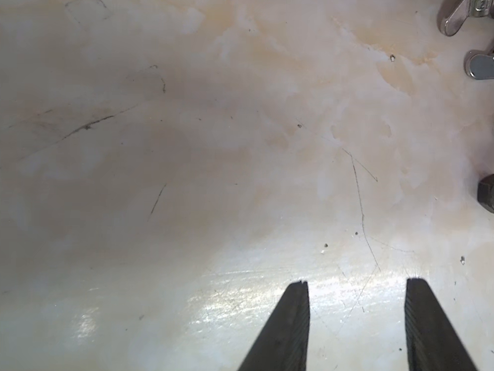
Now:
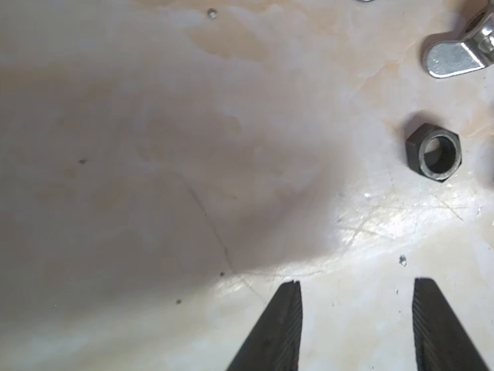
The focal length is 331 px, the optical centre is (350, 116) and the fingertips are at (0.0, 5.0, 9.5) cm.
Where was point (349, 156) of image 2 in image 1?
[445, 174]
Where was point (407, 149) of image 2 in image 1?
[480, 184]
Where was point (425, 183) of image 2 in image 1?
[484, 208]
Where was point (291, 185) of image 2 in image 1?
[409, 183]
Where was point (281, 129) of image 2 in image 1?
[412, 142]
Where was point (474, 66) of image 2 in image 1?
out of view
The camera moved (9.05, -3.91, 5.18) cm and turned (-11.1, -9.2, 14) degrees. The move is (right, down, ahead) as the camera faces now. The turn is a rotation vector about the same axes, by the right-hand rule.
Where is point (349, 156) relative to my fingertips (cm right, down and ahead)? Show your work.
In image 1: (445, 174)
Lens distortion: small
Corrected for the turn = (445, 174) rotated by (11.1, 9.2, -14) degrees = (509, 79)
Shift in x = 509 - 349 = 160 px
Pixels from centre = 509 - 350 = 159 px
Depth = (focal length * move right - pixels from centre * move ahead) / shift = (331 * 9.05 - 159 * 5.18) / 160 = (2995.55 - 823.62) / 160 = 2171.93 / 160 = 13.6 cm
Right of the camera: about -0.1 cm
Down from the camera: about 1.5 cm
Offset = (right, down, depth) - fingertips = (-0.1, 1.5, 13.6) - (0.0, 5.0, 9.5) = (-0.1, -3.5, 4.1) cm
Between the fingers? no
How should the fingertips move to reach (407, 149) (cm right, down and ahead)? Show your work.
In image 1: (480, 184)
Lens distortion: small
Corrected for the turn = (480, 184) rotated by (11.1, 9.2, -14) degrees = (550, 80)
Shift in x = 550 - 407 = 143 px
Pixels from centre = 550 - 350 = 200 px
Depth = (focal length * move right - pixels from centre * move ahead) / shift = (331 * 9.05 - 200 * 5.18) / 143 = (2995.55 - 1036) / 143 = 1959.55 / 143 = 13.7 cm
Right of the camera = (x - centre x) * depth / focal length = (407 - 350) * 13.7 / 331 = 2.4 cm
Down from the camera = (y - centre y) * depth / focal length = (149 - 116) * 13.7 / 331 = 1.4 cm
Offset = (right, down, depth) - fingertips = (2.4, 1.4, 13.7) - (0.0, 5.0, 9.5) = (2.4, -3.6, 4.2) cm
Between the fingers? no
